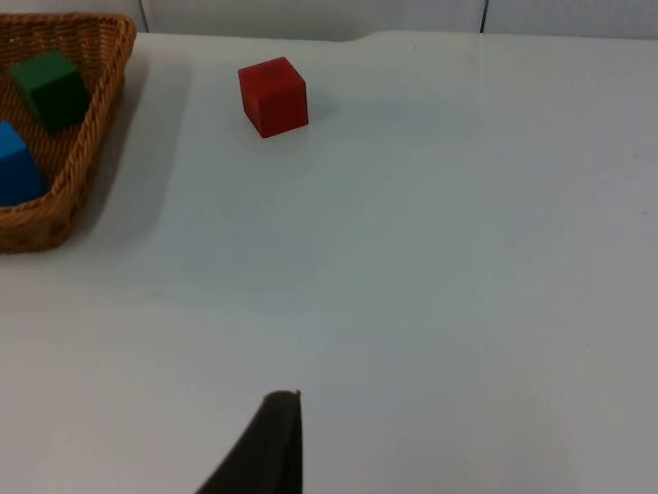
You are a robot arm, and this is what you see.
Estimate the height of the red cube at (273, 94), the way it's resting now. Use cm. 5 cm
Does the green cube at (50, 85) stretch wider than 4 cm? yep
